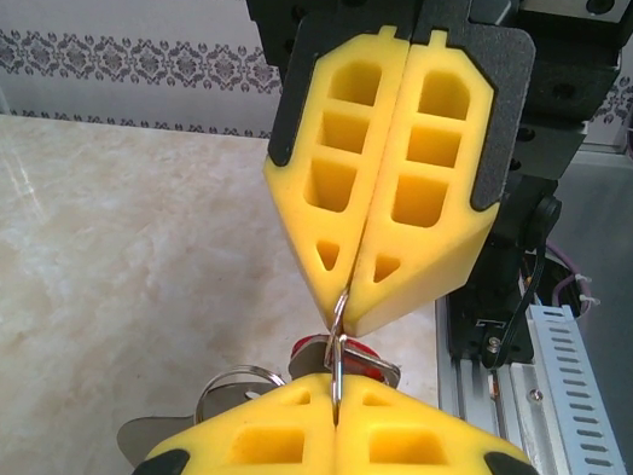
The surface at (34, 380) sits 0.385 meters from the camera.
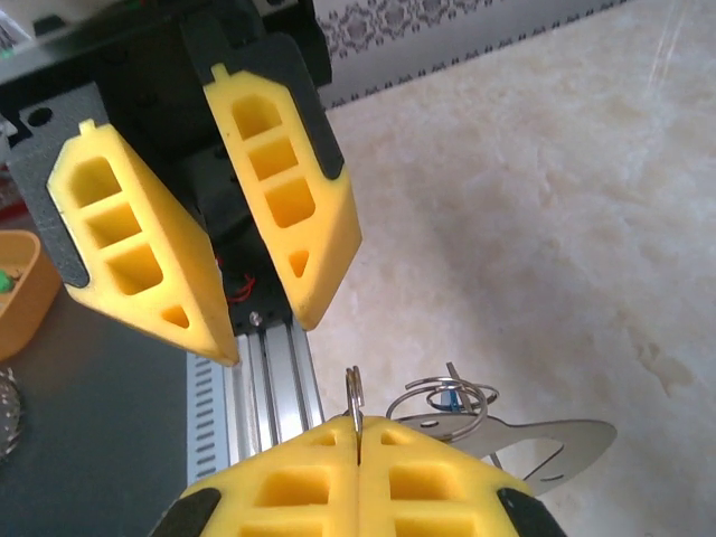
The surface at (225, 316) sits 0.123 meters from the camera.
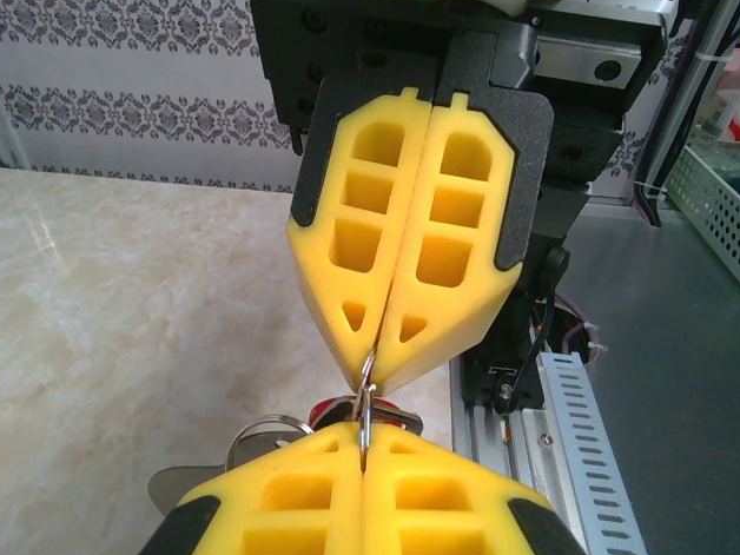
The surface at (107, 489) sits 0.332 meters from the camera.
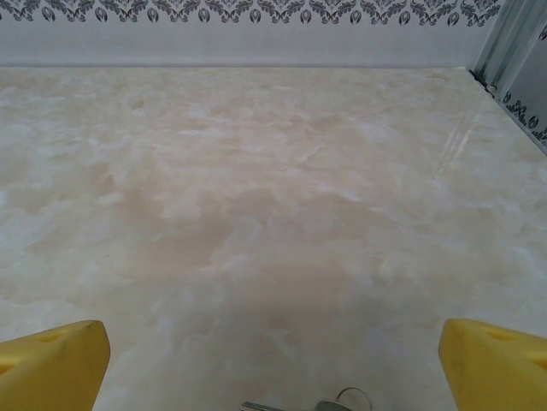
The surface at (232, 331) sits 0.178 meters from the camera.
